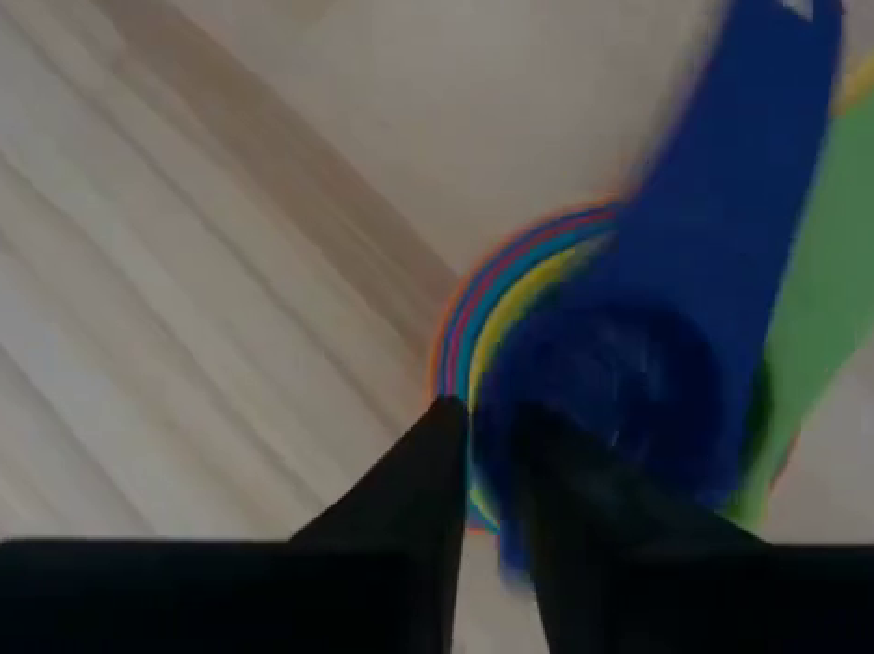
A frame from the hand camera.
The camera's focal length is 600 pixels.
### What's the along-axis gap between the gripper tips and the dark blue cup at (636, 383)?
0.014 meters

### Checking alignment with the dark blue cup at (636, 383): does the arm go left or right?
right

